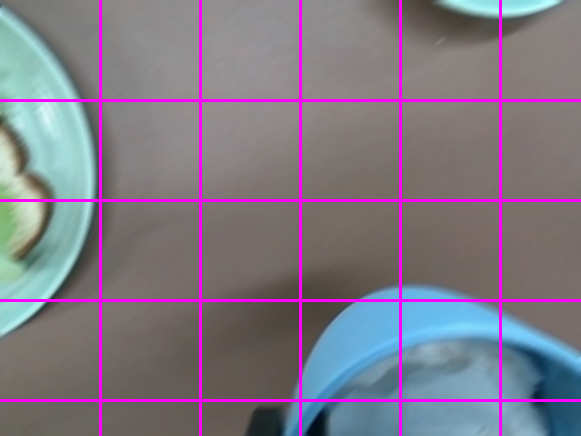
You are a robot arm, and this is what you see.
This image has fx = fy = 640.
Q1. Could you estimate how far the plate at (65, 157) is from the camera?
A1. 0.349 m

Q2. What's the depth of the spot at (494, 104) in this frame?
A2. 0.364 m

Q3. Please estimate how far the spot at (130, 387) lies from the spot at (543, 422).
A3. 0.266 m

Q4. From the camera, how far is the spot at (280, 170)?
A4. 0.364 m

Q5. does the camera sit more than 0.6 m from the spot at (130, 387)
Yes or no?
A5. no

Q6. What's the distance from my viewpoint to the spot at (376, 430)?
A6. 0.173 m

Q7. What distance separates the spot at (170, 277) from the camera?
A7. 0.370 m

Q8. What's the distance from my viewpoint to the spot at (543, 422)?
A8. 0.174 m

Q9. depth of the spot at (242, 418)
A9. 0.386 m

